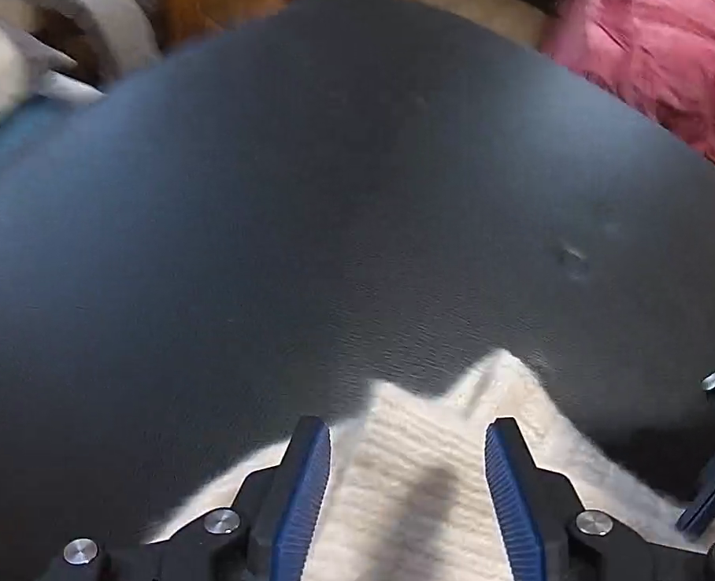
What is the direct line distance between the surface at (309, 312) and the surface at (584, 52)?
Roughly 0.777 meters in a straight line.
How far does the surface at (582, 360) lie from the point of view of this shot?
Maybe 0.214 meters.
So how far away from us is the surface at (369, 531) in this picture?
The camera is 0.129 meters from the surface at (369, 531).
